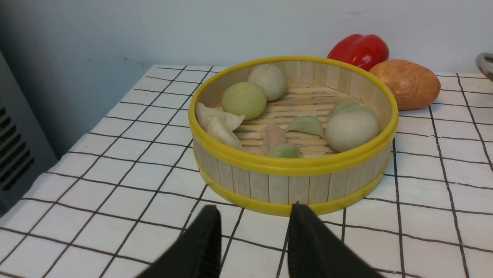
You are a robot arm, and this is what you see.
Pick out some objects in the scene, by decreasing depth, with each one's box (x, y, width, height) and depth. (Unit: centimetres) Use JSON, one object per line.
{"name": "gray metal object", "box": [0, 53, 57, 163], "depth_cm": 61.9}
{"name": "red bell pepper", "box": [327, 34, 62, 37], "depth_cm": 45.0}
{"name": "beige round vegetable", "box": [247, 64, 40, 37], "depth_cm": 42.5}
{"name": "beige round vegetable", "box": [221, 82, 46, 38], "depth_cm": 39.0}
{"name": "pink vegetable piece", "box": [261, 124, 27, 30], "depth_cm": 35.8}
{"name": "beige round vegetable", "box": [325, 106, 56, 46], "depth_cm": 34.1}
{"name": "round yellow-rimmed basket", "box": [188, 56, 211, 160], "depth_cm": 29.9}

